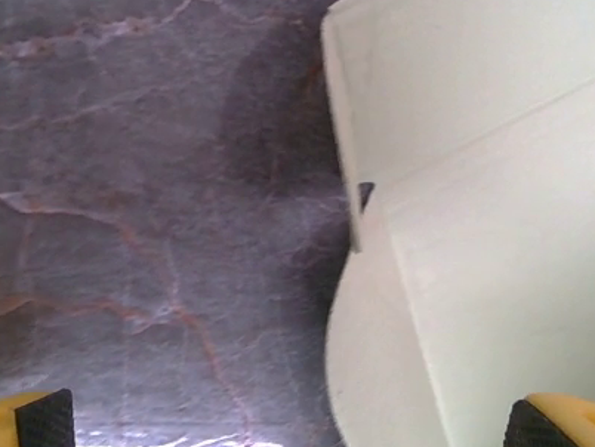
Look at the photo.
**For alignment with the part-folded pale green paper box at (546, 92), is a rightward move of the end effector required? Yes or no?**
Yes.

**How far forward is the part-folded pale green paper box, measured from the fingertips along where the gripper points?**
7.5 centimeters.

